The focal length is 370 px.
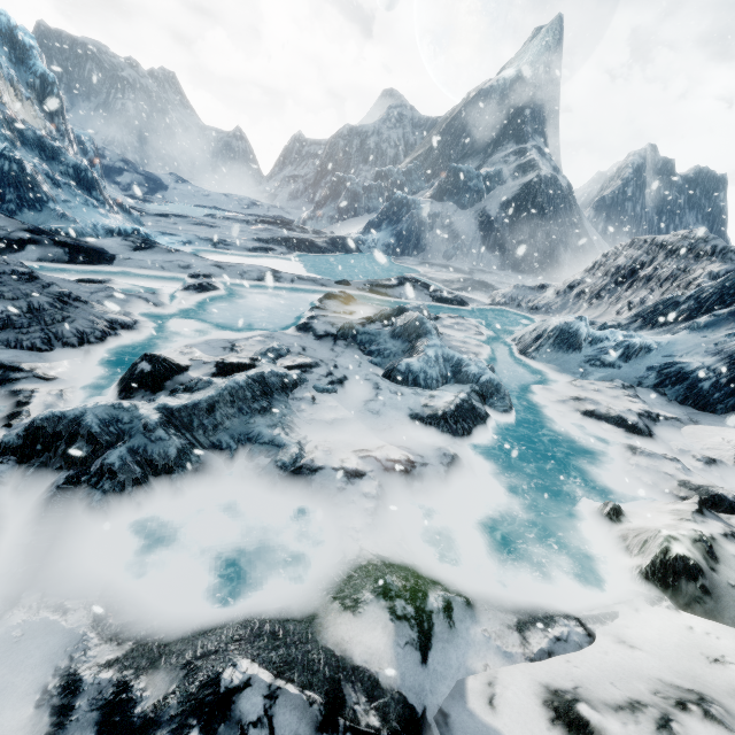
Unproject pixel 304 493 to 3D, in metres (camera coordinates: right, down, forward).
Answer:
(-0.80, 1.61, 4.70)

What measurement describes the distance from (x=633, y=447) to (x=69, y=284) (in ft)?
45.6

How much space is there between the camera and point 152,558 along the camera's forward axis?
3785 millimetres

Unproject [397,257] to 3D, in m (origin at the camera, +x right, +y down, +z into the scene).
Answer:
(2.87, -10.34, 34.66)

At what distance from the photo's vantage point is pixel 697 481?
620 centimetres

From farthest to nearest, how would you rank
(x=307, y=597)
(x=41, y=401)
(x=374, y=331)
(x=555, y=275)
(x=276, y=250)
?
(x=555, y=275) → (x=276, y=250) → (x=374, y=331) → (x=41, y=401) → (x=307, y=597)

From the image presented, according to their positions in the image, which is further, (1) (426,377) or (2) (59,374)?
(1) (426,377)

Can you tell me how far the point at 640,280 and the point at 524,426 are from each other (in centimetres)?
1409

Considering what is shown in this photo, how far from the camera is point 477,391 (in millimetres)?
7926

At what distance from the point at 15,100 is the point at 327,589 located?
4117 cm

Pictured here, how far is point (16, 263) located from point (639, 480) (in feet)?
49.0

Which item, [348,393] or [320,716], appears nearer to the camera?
[320,716]

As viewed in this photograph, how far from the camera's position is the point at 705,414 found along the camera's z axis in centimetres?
938

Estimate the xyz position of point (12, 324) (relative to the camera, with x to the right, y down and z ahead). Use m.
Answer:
(-6.51, -0.79, 6.73)

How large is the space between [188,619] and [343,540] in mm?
1648

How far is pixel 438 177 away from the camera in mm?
53594

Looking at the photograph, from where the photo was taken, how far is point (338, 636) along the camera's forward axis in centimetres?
299

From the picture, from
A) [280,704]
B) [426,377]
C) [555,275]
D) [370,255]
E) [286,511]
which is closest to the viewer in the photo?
[280,704]

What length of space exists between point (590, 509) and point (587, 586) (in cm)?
135

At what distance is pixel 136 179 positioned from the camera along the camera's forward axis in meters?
58.3

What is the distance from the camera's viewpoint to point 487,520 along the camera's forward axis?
506 cm

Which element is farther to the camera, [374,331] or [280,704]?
[374,331]

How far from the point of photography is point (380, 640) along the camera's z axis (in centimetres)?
301
